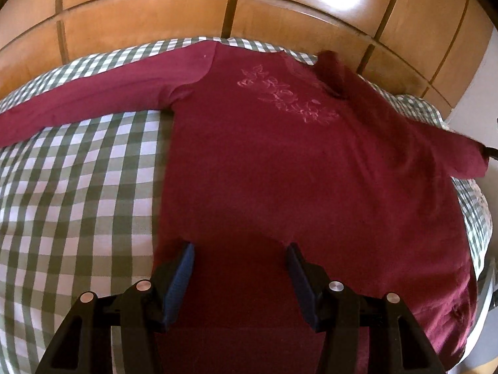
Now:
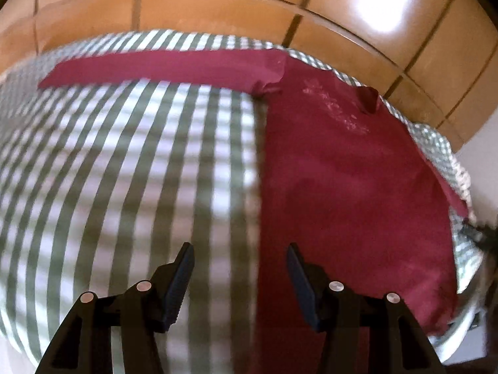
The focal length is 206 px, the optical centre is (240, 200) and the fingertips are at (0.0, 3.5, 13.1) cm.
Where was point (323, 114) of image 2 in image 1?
[263, 107]
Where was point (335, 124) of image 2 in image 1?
[285, 116]
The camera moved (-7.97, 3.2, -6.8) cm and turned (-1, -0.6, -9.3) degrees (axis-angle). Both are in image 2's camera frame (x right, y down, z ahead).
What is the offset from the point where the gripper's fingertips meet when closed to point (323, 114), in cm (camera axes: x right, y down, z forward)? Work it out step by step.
Match in image 1: (263, 107)
Lens distortion: too large to triangulate
Estimated depth: about 26.5 cm
Right of the camera: about 12.2 cm
Down from the camera: about -12.7 cm
Offset = (right, down, depth) - fingertips = (12.2, -12.7, 26.5) - (0.0, 3.5, 13.1) = (12.2, -16.2, 13.4) cm
Is that point where the fingertips would close? no
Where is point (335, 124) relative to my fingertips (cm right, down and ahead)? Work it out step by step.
Match in image 1: (285, 116)
Lens distortion: too large to triangulate
Estimated depth: about 26.1 cm
Right of the camera: about 13.9 cm
Down from the camera: about -11.1 cm
Offset = (right, down, depth) - fingertips = (13.9, -11.1, 26.1) - (0.0, 3.5, 13.1) = (13.9, -14.6, 13.0) cm
Is that point where the fingertips would close? no
